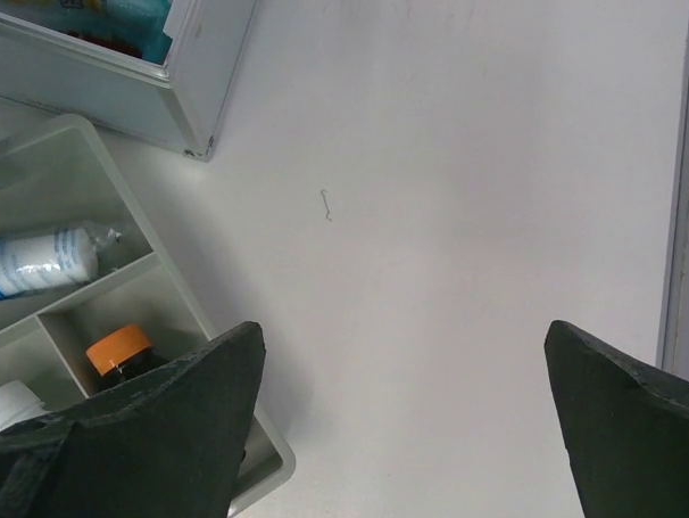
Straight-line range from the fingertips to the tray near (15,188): 0.27 metres.
